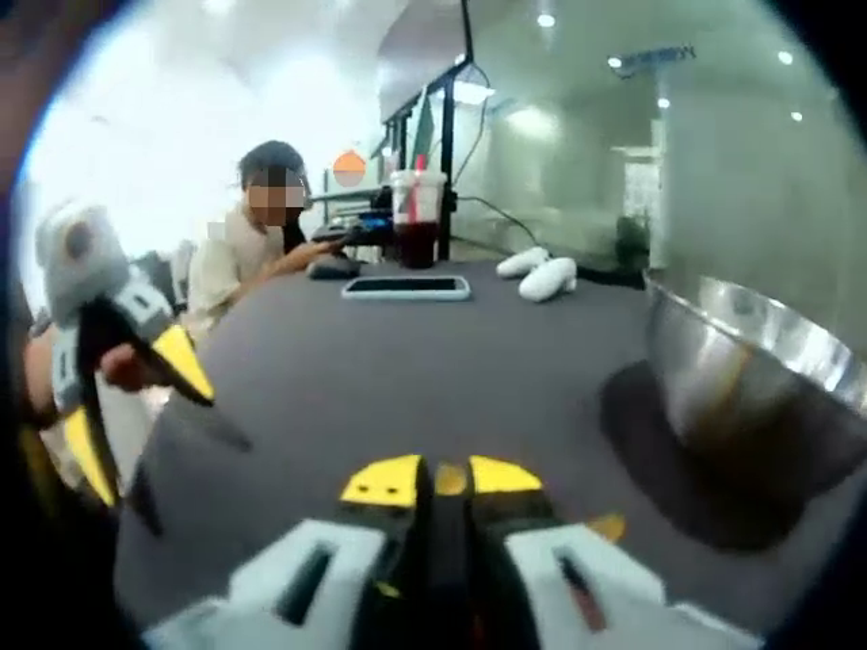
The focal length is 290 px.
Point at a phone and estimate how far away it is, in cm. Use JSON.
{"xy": [408, 287], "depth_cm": 38.5}
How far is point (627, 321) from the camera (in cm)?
31.4
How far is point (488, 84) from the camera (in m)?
0.85
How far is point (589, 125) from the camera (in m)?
0.53
